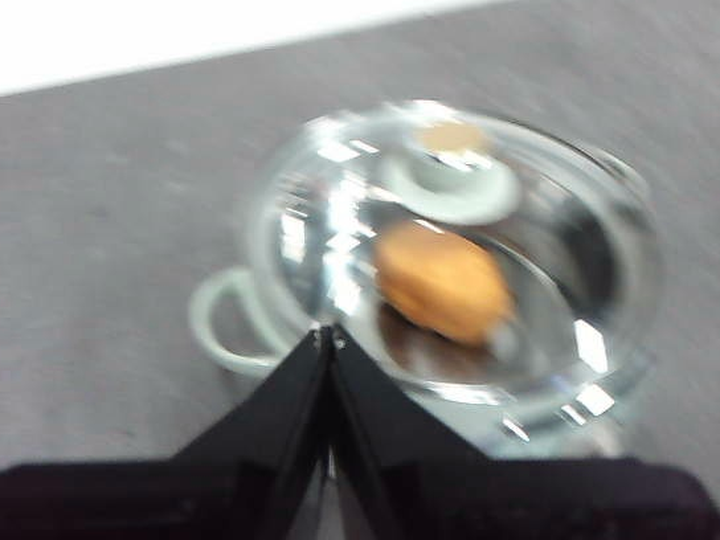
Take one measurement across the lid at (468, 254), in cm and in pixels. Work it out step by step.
Physical size ≈ 23.1 cm
Opposite edges: (261, 180), (647, 319)
Apparent size = sqrt((647 - 261)^2 + (319 - 180)^2) = 410 px
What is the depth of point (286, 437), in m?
0.084
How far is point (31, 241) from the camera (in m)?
0.552
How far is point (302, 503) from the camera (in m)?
0.094
